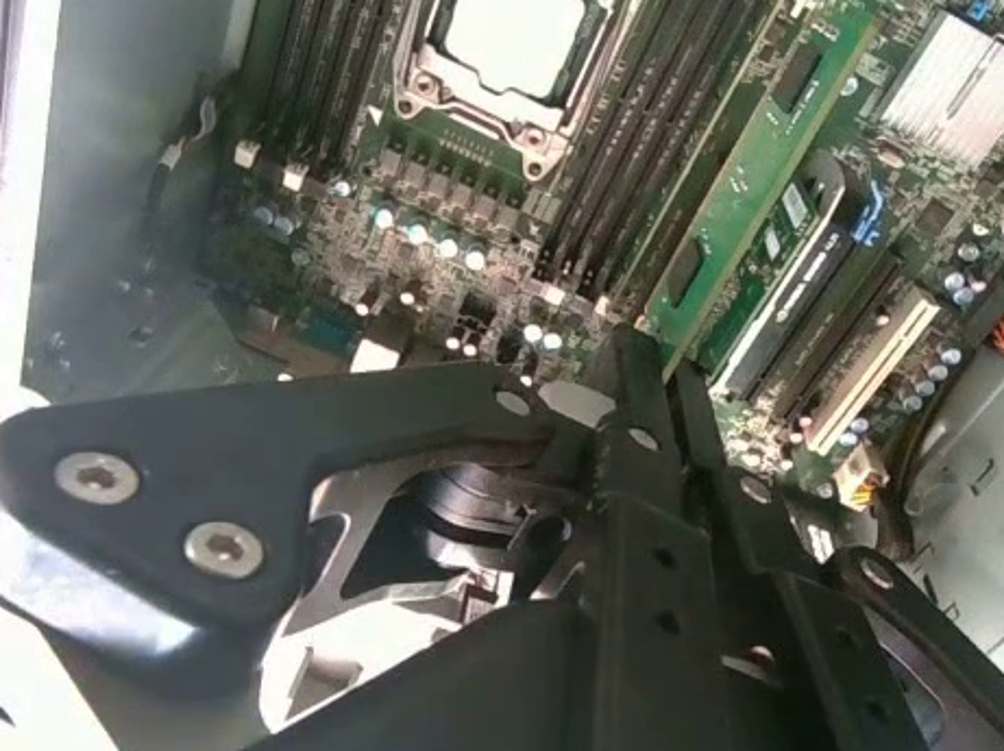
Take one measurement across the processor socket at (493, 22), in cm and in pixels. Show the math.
Physical size ≈ 7.6 cm
Endpoints: (416, 1), (616, 55)
Apparent size = √((616 - 416)² + (55 - 1)²) = 207 px
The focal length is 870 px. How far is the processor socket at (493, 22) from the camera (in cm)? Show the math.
Distance from the camera = focal length × physical size / apparent size = 870 × 7.6 / 207 = 31.9 cm
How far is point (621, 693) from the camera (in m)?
0.07
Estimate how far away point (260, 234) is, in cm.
37.4
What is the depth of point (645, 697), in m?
0.07
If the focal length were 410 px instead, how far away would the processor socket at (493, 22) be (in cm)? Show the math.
Distance from the camera = focal length × physical size / apparent size = 410 × 7.6 / 207 = 15.1 cm
